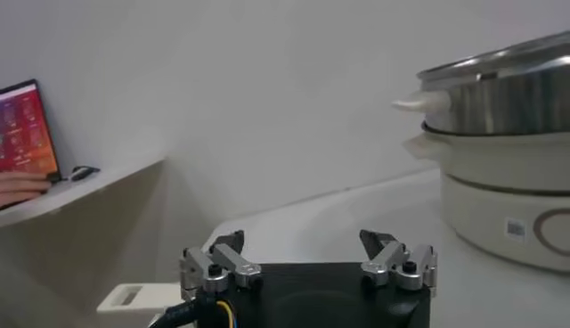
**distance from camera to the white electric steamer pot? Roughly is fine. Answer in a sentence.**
The range from the camera to the white electric steamer pot is 28 cm.

